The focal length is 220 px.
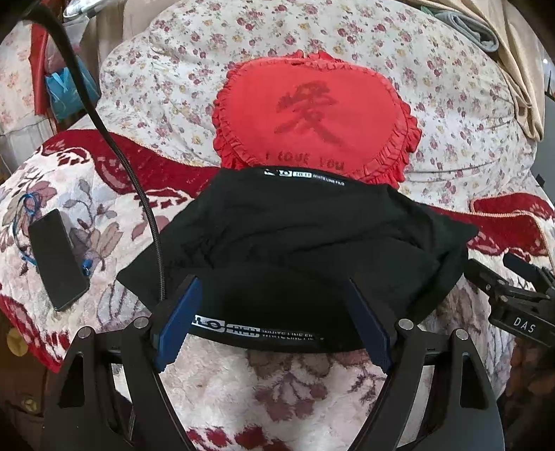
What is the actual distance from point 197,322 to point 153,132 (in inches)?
19.85

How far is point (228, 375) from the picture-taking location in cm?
16.6

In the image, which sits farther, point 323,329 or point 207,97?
point 207,97

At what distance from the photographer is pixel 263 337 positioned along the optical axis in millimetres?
178

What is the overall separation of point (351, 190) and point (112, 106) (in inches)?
30.05

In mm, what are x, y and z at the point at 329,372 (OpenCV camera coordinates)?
(51, 140, 170)

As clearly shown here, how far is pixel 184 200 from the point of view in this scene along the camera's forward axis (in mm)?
339

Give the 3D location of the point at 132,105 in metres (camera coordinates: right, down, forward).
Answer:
(-0.427, -0.358, 0.464)

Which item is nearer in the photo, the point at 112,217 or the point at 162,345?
the point at 162,345

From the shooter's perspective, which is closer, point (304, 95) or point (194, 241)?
point (194, 241)

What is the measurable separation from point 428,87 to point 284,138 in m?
0.454

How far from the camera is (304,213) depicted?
0.266 meters

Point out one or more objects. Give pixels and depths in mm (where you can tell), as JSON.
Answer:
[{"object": "black pants", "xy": [293, 242], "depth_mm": 245}, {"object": "black cable", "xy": [134, 185]}, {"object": "black phone", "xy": [57, 259]}, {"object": "red heart cushion", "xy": [318, 111], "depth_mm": 331}]

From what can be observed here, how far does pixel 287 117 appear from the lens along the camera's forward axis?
1.102 feet

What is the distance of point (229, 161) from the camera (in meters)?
0.401

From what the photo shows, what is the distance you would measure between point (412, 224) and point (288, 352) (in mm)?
241

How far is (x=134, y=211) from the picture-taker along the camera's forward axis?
0.320 meters

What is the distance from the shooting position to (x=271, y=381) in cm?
16.4
